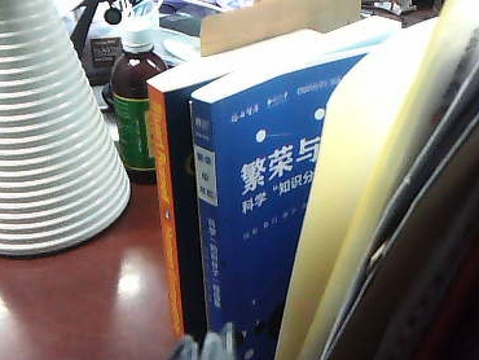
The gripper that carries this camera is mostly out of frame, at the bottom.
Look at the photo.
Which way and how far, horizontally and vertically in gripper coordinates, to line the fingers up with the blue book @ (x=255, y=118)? Right: 0.8 centimeters, down: 8.6 centimeters.
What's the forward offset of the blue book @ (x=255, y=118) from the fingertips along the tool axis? 21.5 centimeters.
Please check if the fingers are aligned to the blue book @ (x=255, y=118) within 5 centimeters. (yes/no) No.
